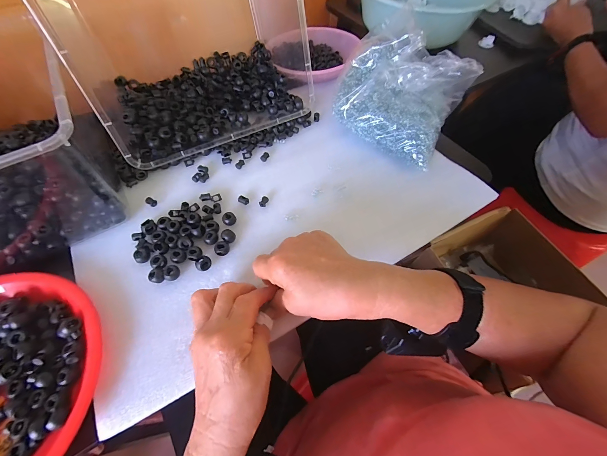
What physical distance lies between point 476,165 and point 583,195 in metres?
0.388

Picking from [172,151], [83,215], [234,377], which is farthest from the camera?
[172,151]

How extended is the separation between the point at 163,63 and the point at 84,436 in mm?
506

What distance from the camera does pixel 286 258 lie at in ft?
0.793

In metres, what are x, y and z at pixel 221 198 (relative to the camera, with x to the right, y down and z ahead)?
(-0.113, -0.040, 0.377)

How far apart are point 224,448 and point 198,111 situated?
1.448 feet

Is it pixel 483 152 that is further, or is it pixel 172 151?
pixel 483 152

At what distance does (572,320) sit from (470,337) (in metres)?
0.089

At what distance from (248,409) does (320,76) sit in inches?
20.28

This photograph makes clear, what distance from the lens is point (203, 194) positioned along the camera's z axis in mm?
377

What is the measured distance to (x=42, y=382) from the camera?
261 millimetres

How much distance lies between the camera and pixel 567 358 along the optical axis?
23.4cm

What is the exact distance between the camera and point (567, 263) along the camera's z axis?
1.709ft

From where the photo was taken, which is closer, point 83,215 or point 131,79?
point 83,215

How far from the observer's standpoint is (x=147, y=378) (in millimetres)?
267

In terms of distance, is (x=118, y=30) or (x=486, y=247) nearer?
(x=118, y=30)

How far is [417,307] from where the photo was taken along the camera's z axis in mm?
232

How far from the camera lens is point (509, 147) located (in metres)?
0.750

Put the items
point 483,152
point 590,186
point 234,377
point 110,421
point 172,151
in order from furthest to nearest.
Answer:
point 483,152, point 590,186, point 172,151, point 110,421, point 234,377

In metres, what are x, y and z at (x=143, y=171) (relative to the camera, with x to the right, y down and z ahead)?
(-0.230, -0.081, 0.395)

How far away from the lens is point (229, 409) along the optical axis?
209mm

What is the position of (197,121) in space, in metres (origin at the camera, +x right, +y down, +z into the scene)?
(-0.166, -0.166, 0.427)

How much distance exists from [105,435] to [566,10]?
0.986 meters
